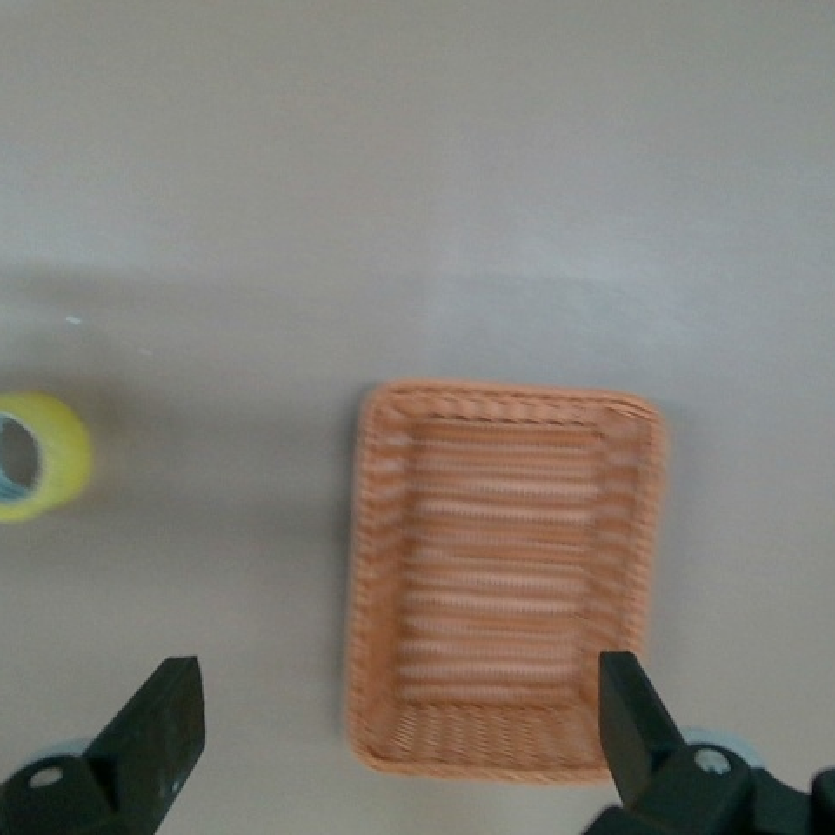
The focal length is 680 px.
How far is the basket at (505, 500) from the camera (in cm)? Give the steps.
True size ≈ 33.7 cm
Edges: (490, 778), (515, 387)
Size in pixels = √((515 − 490)² + (778 − 387)²) = 392 px
Depth = focal length × true size / size in pixels = 680 × 33.7 / 392 = 58.5 cm
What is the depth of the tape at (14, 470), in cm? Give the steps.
True size ≈ 10.9 cm
Edges: (14, 394), (14, 521)
Size in pixels = 521 − 394 = 127 px
Depth = focal length × true size / size in pixels = 680 × 10.9 / 127 = 58.4 cm
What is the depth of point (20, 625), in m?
0.629
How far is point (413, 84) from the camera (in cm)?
57.3
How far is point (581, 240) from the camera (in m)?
0.585
